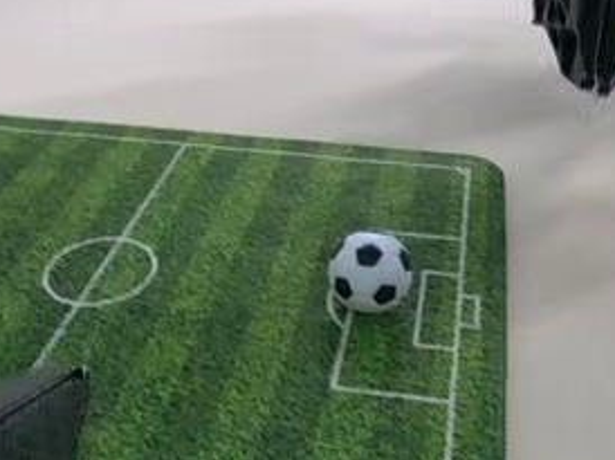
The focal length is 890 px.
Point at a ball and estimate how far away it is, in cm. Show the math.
Pixel: (371, 272)
Edges: (328, 272), (411, 272)
Apparent size = 411 - 328 = 83 px
Real size ≈ 2.2 cm
Distance from the camera = focal length × real size / apparent size = 890 × 2.2 / 83 = 23.6 cm
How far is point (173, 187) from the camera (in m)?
0.30
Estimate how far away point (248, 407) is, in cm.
21.7
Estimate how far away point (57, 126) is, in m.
0.34
